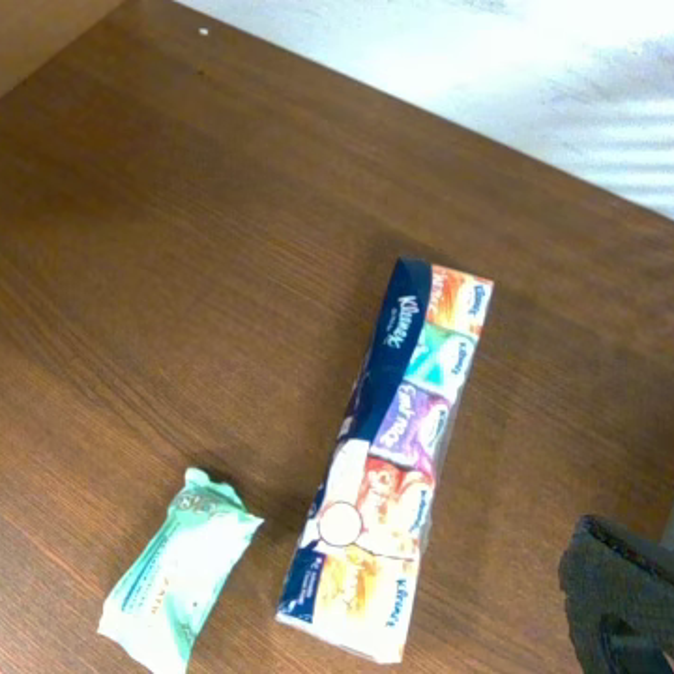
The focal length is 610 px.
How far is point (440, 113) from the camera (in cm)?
60.4
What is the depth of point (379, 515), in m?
0.365
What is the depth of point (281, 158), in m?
0.583
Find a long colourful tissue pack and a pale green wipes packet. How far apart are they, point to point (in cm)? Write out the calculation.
Long colourful tissue pack: pixel (349, 596), depth: about 34.9 cm
Pale green wipes packet: pixel (161, 598), depth: about 37.2 cm
Difference across the image: about 11.2 cm
Depth difference = 37.2 - 34.9 = 2.3 cm
Straight-line distance = sqrt(difference across the image^2 + depth difference^2) = sqrt(11.2^2 + 2.3^2) = 11.4 cm
